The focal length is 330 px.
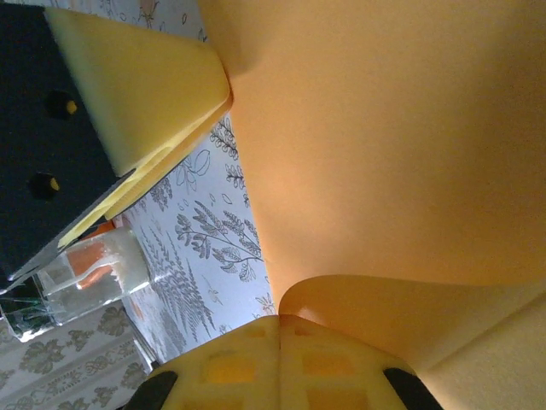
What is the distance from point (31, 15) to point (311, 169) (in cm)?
6.7

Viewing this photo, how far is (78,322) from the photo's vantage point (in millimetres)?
665

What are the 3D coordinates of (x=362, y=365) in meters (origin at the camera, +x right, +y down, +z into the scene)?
(0.017, 0.031, 0.064)

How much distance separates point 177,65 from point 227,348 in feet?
0.216

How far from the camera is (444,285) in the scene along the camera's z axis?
0.227ft

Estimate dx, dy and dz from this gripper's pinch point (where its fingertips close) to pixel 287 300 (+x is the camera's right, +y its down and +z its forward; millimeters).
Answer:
(3, -4, 19)

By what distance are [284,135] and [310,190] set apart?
0.017 metres

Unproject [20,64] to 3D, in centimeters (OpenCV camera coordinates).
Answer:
(-4.9, -2.7, 6.3)

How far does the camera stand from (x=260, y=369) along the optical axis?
0.064 m

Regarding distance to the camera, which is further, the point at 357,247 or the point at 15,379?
the point at 15,379

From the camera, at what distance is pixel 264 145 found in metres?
0.101

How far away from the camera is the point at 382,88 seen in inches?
2.59

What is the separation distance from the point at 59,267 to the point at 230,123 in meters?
0.256

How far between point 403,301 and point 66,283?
0.300 m

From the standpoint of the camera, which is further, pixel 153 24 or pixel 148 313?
pixel 148 313

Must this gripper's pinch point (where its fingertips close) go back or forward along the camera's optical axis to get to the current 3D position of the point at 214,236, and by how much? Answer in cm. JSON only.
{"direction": "forward", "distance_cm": 6.7}

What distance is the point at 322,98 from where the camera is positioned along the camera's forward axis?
3.09 inches

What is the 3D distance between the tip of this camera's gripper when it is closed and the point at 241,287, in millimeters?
64

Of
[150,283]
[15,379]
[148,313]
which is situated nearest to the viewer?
[150,283]

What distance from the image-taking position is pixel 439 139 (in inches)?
2.37

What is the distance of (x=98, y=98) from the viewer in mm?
66

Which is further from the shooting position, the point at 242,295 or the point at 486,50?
the point at 242,295

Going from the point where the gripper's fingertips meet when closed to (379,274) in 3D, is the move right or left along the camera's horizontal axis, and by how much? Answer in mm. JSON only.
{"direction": "right", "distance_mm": 24}

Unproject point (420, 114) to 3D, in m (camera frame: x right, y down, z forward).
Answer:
(0.027, -0.017, 0.062)

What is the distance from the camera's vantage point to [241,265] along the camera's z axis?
147 millimetres

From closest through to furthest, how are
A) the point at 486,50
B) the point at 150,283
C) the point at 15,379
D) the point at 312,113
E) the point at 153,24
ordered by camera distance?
the point at 486,50, the point at 312,113, the point at 153,24, the point at 150,283, the point at 15,379
